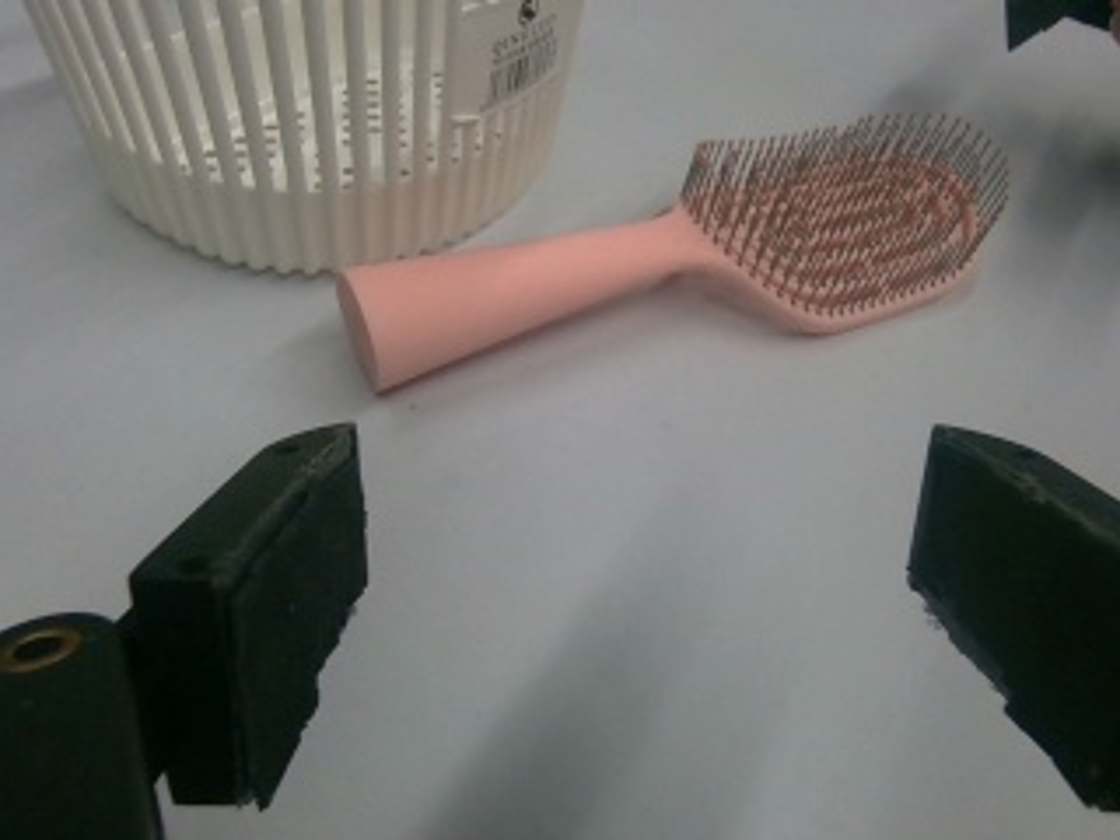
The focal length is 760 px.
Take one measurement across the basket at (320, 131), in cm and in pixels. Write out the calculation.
Real size ≈ 12.7 cm
Opposite edges: (85, 136), (551, 136)
Apparent size = 551 - 85 = 466 px
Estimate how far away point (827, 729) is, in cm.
16.0
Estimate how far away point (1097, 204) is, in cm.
32.4
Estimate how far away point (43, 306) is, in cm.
19.5
